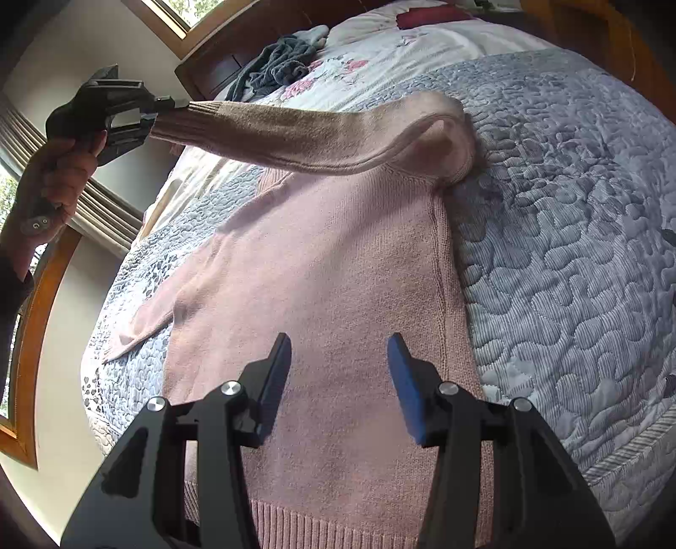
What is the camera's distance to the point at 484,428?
2.45 inches

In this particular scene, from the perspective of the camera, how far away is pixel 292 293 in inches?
10.80

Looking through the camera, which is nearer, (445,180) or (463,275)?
(463,275)

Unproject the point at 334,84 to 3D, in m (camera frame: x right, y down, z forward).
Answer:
(-0.012, -0.568, 0.612)

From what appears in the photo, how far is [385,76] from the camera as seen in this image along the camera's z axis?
1.561ft

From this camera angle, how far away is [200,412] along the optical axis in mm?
64

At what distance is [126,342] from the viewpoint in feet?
1.543

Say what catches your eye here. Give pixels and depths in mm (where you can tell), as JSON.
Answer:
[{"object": "dark grey garment", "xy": [279, 63], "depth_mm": 863}, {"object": "grey-blue quilted bedspread", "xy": [571, 237]}, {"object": "wooden headboard", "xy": [220, 55]}, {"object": "pink knitted turtleneck sweater", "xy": [330, 270], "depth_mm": 257}]

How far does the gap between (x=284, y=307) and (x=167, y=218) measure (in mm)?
767

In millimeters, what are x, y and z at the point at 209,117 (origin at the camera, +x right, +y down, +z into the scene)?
(-146, -181, 227)

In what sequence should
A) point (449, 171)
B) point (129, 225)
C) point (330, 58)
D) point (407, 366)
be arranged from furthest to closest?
point (129, 225)
point (330, 58)
point (449, 171)
point (407, 366)

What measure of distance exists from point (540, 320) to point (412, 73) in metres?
0.552

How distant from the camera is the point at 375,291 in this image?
0.213 m

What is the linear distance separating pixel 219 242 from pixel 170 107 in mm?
296

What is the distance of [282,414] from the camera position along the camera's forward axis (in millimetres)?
208

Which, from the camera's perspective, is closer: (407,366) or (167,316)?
(407,366)

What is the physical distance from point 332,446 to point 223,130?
326mm

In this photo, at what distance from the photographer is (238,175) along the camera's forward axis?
23.80 inches
